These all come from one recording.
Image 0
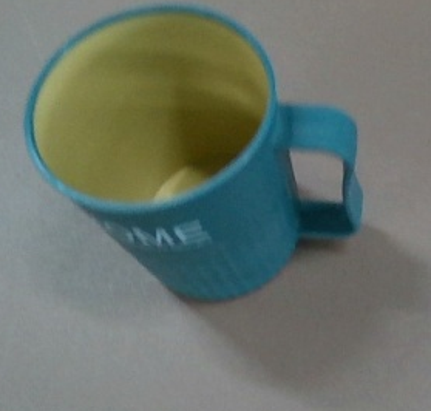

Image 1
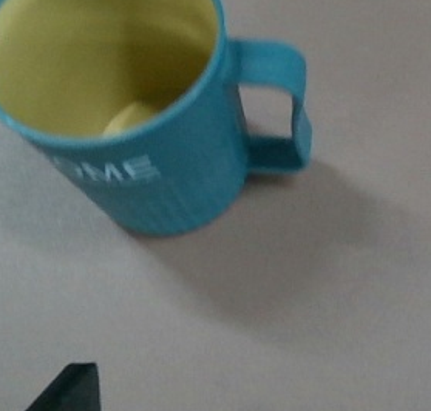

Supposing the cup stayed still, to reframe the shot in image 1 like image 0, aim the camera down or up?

Up.

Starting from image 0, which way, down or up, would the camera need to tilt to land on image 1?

Down.

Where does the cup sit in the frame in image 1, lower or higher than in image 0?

Higher.

